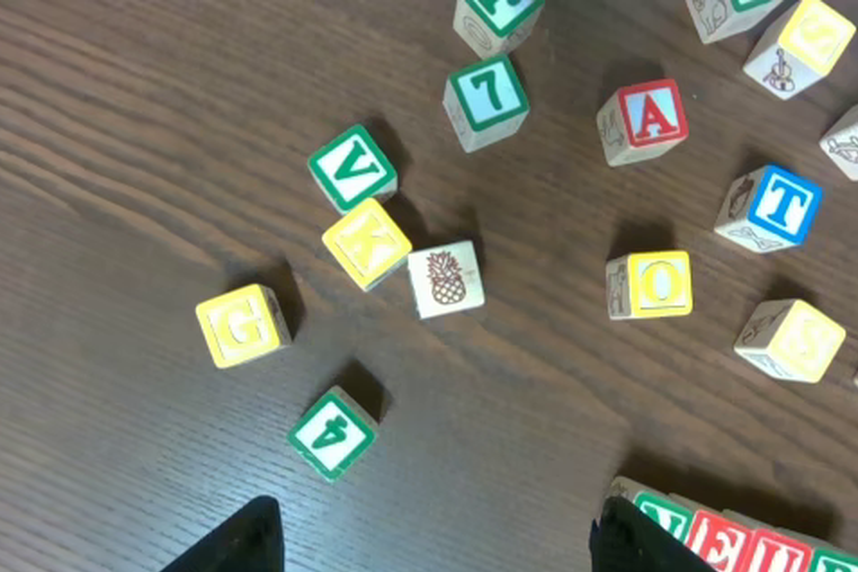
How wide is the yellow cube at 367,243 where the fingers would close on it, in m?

0.030

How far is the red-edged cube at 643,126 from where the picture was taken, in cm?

27.1

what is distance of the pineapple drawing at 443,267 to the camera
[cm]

26.4

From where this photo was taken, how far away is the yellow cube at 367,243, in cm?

26.2

